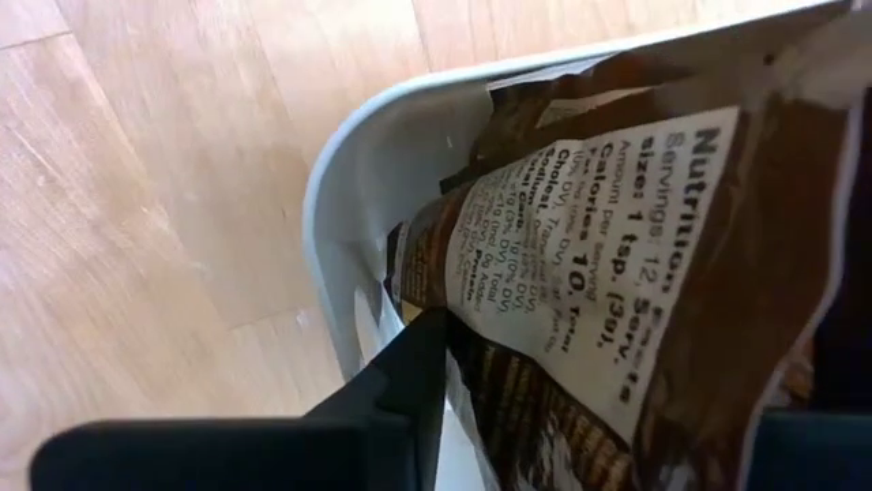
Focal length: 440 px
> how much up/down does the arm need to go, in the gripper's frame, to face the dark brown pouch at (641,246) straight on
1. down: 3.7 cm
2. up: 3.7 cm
2.
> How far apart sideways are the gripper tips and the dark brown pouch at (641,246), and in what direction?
Right: 1.5 cm
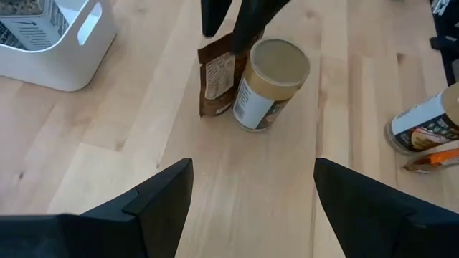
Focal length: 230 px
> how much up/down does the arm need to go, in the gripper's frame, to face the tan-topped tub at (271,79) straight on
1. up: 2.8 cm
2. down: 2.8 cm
1.
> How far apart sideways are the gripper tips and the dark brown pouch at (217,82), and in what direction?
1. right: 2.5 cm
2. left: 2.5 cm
2.
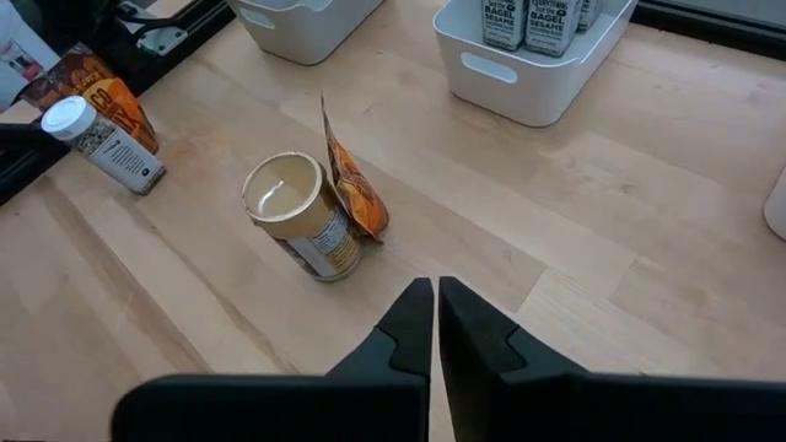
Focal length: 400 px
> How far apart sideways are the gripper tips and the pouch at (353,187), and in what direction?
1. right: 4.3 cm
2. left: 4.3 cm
2.
